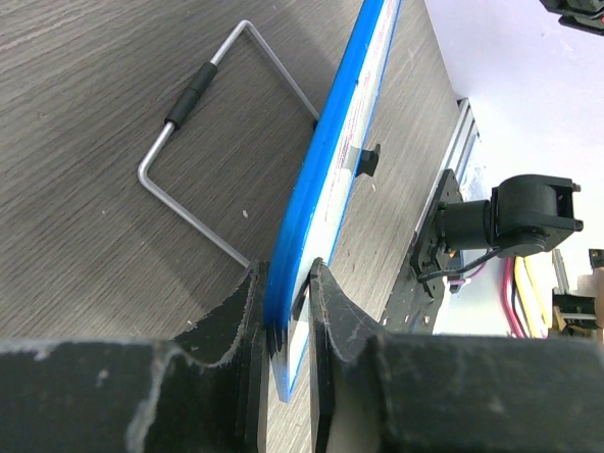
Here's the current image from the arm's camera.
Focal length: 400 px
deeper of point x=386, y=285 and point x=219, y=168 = point x=386, y=285
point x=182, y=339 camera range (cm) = 7.9
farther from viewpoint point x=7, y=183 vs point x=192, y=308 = point x=192, y=308
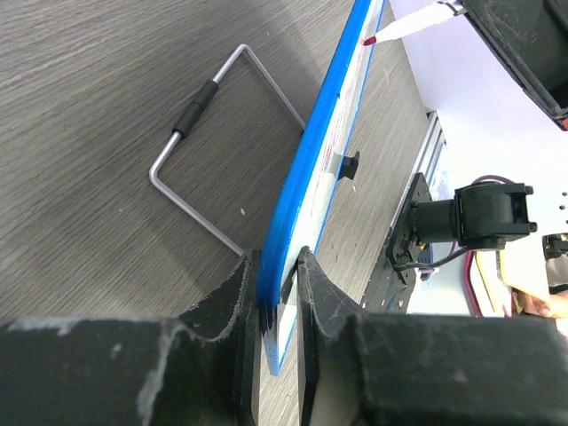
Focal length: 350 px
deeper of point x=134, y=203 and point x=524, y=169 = point x=524, y=169
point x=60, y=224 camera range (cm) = 17.5
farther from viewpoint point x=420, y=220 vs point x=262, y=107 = point x=420, y=220
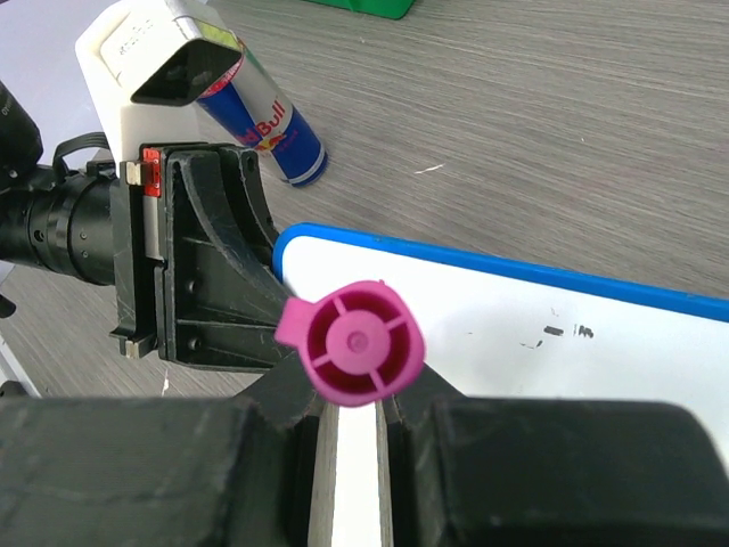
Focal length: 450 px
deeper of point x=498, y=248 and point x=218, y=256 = point x=498, y=248
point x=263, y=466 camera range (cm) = 4.5
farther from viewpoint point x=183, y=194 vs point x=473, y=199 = point x=473, y=199
